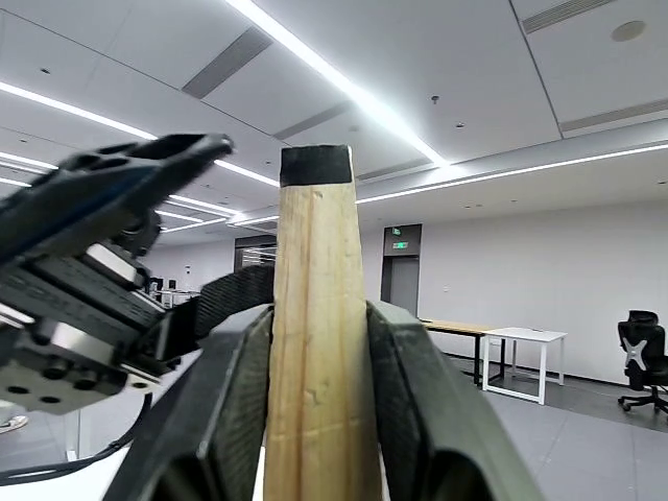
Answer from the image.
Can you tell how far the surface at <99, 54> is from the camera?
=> 201.3 centimetres
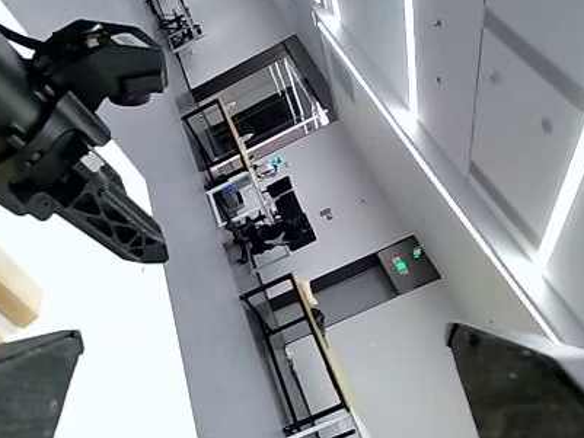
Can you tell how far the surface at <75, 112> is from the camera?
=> 23.7 centimetres
